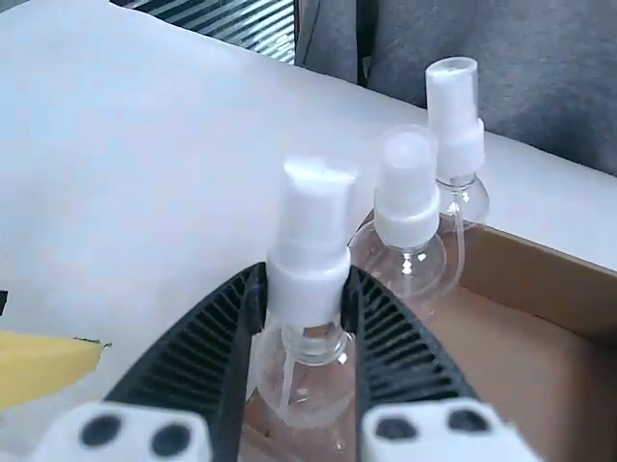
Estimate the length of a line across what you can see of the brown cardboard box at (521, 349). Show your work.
True size ≈ 9.9 cm
Edges: (521, 239), (521, 430)
Apparent size = 430 - 239 = 191 px
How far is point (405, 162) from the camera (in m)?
0.136
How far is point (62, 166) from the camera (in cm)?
36.5
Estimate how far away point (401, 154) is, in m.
0.137
